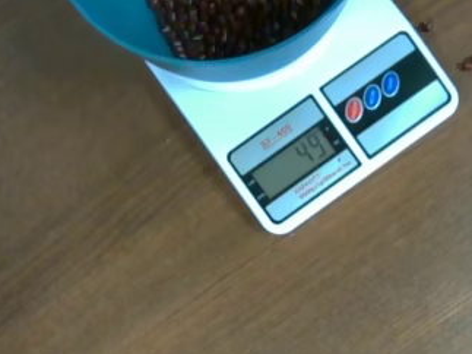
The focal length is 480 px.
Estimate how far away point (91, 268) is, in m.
0.320
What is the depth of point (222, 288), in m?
0.316
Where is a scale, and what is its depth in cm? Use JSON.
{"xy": [301, 127], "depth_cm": 30.3}
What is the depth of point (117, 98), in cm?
33.1
